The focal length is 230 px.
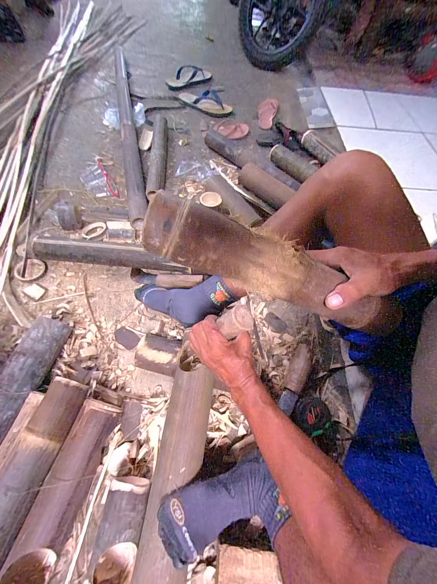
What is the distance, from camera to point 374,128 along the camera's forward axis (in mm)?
1053

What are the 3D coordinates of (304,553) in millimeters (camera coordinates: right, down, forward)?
(102, 311, 280)

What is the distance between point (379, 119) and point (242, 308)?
4.203ft

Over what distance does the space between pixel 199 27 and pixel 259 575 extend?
9.209 ft

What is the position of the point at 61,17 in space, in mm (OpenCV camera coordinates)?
(-997, -1743, 1495)

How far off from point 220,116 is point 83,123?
2.035ft

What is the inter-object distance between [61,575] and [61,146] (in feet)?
4.031

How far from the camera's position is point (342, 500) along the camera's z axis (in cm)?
25.5

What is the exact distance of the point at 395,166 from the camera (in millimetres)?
1022

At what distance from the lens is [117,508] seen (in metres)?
0.384

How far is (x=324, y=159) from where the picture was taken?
905 millimetres

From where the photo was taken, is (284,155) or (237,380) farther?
(284,155)

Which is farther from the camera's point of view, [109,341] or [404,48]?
[404,48]

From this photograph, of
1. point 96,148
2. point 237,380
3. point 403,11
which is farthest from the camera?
point 403,11

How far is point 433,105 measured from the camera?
1175 millimetres

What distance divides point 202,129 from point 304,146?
0.470 m

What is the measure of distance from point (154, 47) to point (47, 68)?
0.705 metres

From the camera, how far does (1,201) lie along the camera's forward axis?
84.1 cm

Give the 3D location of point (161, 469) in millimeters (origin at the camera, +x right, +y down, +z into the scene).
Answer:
(-96, 298, 397)

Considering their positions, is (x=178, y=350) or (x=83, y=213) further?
(x=83, y=213)

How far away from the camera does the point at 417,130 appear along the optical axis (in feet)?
3.430

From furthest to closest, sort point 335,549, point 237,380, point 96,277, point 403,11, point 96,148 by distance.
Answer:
point 403,11 → point 96,148 → point 96,277 → point 237,380 → point 335,549

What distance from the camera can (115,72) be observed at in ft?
4.163
